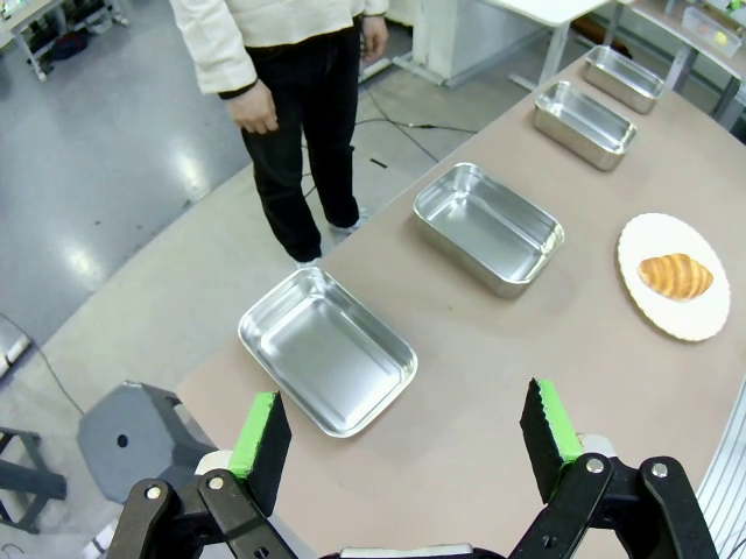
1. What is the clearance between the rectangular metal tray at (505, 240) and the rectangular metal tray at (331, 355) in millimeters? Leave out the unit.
125
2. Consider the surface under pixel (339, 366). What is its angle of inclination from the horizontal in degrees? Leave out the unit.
2
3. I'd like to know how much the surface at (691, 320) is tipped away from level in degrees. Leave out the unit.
4
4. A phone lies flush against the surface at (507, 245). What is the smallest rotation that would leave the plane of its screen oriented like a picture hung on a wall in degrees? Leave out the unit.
88
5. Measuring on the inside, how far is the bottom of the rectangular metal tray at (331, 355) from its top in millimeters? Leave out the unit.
49
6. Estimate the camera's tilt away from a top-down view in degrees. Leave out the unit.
29
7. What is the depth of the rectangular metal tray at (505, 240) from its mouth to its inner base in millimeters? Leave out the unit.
51
